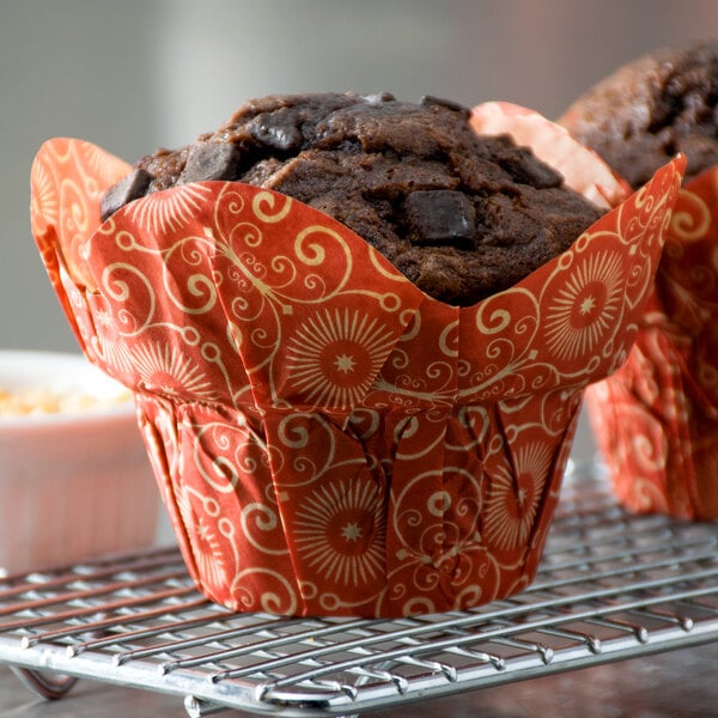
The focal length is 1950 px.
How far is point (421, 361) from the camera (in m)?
0.284
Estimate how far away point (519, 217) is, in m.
0.306
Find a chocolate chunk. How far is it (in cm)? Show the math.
Location: (440, 217)
Edge pixels: (405, 205), (474, 229)
Span in the image = √((474 − 405)² + (229 − 205)²) = 73 px
Real span ≈ 1.1 cm
Distance = focal length × real span / span in the image = 1950 × 1.1 / 73 = 29.4 cm
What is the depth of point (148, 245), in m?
0.284
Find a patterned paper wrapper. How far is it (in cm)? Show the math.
Location: (339, 384)
Edge pixels: (61, 298), (564, 456)
Span in the image = √((564 − 61)² + (456 − 298)²) = 527 px
Real span ≈ 8.1 cm
Distance = focal length × real span / span in the image = 1950 × 8.1 / 527 = 30.0 cm
